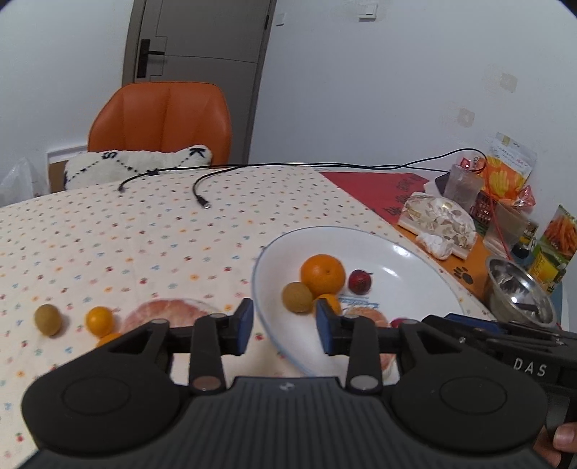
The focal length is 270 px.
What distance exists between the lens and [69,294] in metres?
0.192

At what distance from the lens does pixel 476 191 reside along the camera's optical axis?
0.434m

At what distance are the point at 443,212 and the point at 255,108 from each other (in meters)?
1.589

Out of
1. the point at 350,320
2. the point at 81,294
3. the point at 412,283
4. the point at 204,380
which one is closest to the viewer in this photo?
the point at 204,380

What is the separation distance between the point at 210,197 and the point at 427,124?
778 millimetres

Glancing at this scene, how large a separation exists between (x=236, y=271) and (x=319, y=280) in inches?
3.54

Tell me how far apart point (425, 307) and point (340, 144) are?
1016 mm

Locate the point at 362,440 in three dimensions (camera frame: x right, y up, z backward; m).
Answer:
(0.015, -0.039, -0.041)

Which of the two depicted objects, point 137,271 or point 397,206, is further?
point 397,206

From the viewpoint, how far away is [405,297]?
268 mm

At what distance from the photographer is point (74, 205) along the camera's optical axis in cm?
31.3

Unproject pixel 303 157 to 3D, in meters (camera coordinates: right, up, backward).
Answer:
(0.087, 0.438, -1.349)

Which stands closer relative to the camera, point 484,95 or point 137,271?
point 137,271

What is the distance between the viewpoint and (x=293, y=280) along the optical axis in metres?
0.255

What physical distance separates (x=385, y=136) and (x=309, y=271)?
886mm

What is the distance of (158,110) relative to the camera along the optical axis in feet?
2.369

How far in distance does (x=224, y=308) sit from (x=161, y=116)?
0.771 meters

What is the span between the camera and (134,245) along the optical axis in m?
0.273

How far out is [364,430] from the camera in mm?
43

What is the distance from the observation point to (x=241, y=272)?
27.3cm

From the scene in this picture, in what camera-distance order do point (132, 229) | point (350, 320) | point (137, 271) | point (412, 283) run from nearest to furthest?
point (350, 320) → point (137, 271) → point (412, 283) → point (132, 229)

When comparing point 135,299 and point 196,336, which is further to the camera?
point 135,299

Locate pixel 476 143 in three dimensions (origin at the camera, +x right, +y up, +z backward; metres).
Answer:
(0.586, 0.302, -0.638)
